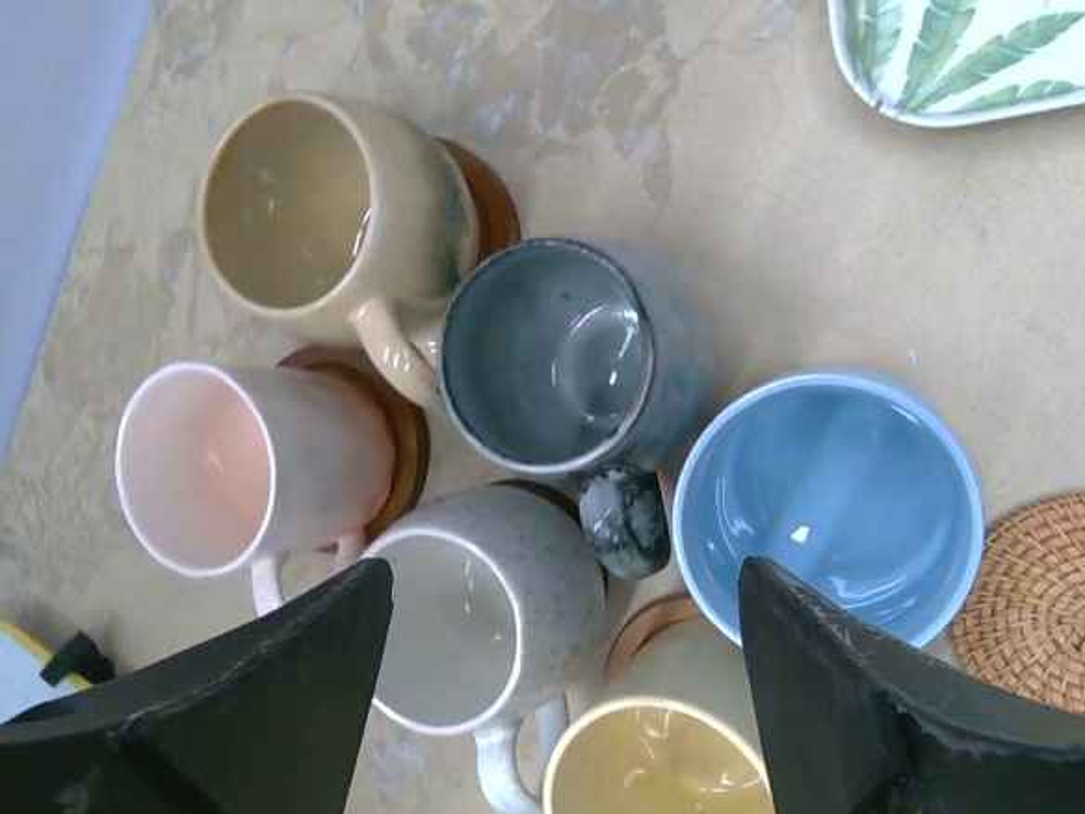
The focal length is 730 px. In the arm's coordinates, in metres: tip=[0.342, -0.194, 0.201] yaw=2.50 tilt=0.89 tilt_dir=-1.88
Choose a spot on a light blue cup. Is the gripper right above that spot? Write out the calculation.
Light blue cup: at (827, 472)
Going straight down, the gripper lands at: (678, 528)
Gap right in the image ≈ 0.040 m
Gap up in the image ≈ 0.016 m
Image right, in the arm's axes = (cos(yaw), sin(yaw)) = (cos(2.50), sin(2.50)) = (-0.801, 0.598)
Image up, in the arm's axes = (-sin(yaw), cos(yaw)) = (-0.598, -0.801)
Move = gap right * image right + gap up * image up = 0.040 * (-0.801, 0.598) + 0.016 * (-0.598, -0.801) = (-0.042, 0.011) m
Goal = tip + move = (0.342, -0.194) + (-0.042, 0.011) = (0.300, -0.183) m
Distance to move = sqrt((-0.042)^2 + 0.011^2) = 0.043 m
Lined up (within 0.02 m)? 0.043 >= 0.02, so no
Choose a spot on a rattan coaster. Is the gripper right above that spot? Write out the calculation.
Rattan coaster: at (1071, 621)
Going straight down, the gripper lands at: (678, 528)
Gap right in the image ≈ 0.129 m
Gap up in the image ≈ -0.039 m
Image right, in the arm's axes = (cos(yaw), sin(yaw)) = (cos(2.50), sin(2.50)) = (-0.801, 0.598)
Image up, in the arm's axes = (-sin(yaw), cos(yaw)) = (-0.598, -0.801)
Move = gap right * image right + gap up * image up = 0.129 * (-0.801, 0.598) + (-0.039) * (-0.598, -0.801) = (-0.080, 0.108) m
Goal = tip + move = (0.342, -0.194) + (-0.080, 0.108) = (0.262, -0.086) m
Distance to move = sqrt((-0.080)^2 + 0.108^2) = 0.134 m
Lined up (within 0.02 m)? 0.134 >= 0.02, so no
